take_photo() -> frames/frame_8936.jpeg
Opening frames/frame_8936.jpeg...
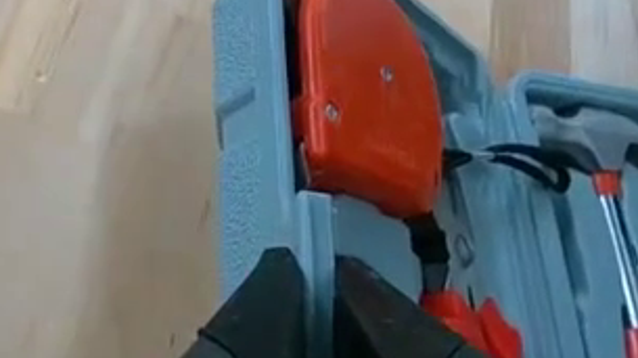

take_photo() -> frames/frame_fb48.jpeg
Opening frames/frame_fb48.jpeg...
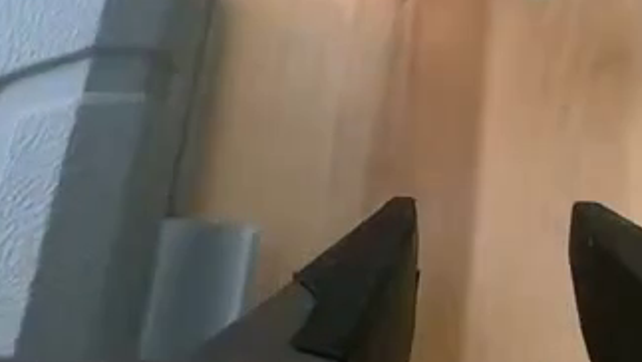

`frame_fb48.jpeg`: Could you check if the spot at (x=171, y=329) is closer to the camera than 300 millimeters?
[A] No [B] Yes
[B]
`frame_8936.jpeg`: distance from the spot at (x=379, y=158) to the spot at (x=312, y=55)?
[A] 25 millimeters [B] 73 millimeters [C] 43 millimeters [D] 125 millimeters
[A]
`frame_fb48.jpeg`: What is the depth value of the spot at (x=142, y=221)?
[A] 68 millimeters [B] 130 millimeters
[B]
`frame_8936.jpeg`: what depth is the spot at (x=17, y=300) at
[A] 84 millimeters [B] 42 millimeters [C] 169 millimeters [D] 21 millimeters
[C]
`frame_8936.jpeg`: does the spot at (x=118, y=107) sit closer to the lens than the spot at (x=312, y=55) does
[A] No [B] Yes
[A]
